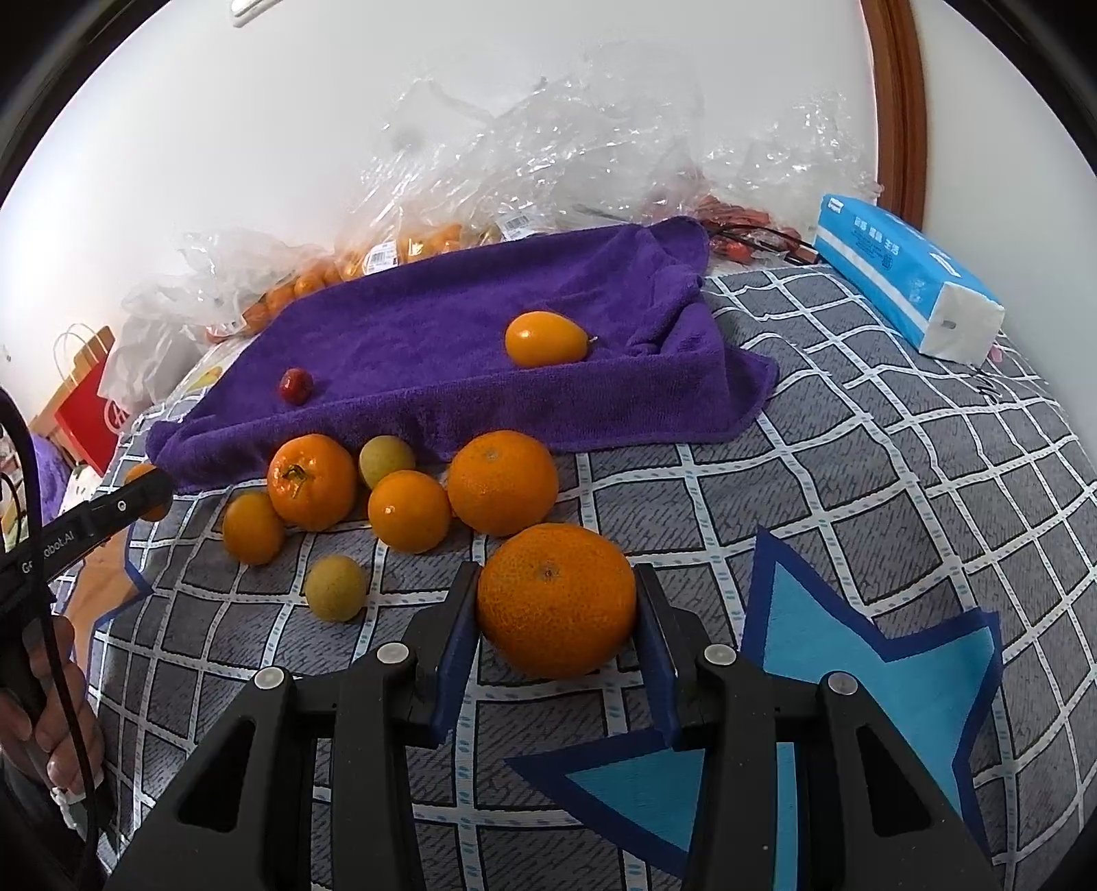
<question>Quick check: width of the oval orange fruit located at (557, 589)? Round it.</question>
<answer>Around 4 cm.</answer>
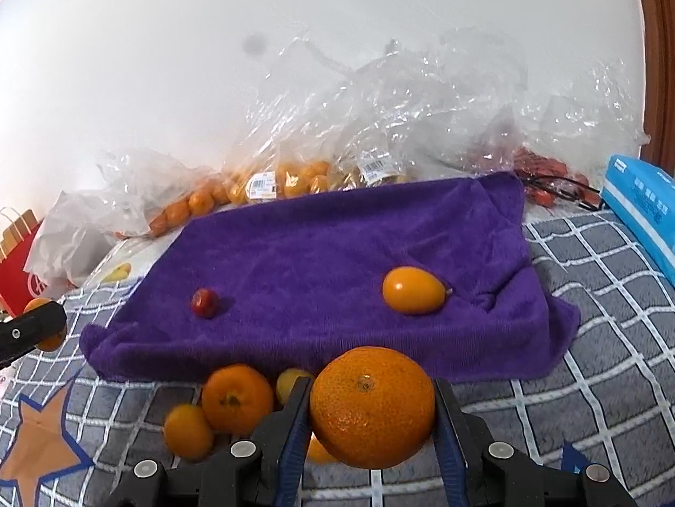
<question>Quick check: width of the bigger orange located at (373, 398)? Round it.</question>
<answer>Around 4 cm.</answer>
